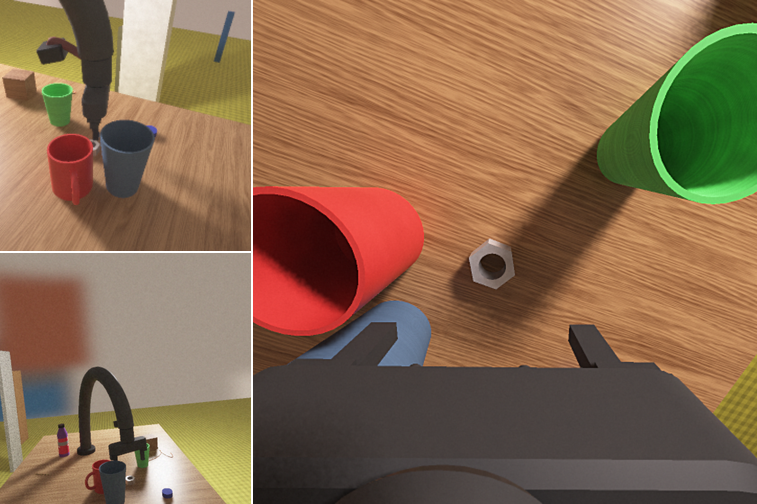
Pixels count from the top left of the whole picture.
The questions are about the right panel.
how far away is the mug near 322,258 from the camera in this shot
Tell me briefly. Depth: 167 mm.
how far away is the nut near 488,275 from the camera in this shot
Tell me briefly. Depth: 188 mm.
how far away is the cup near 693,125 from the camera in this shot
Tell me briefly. Depth: 142 mm.
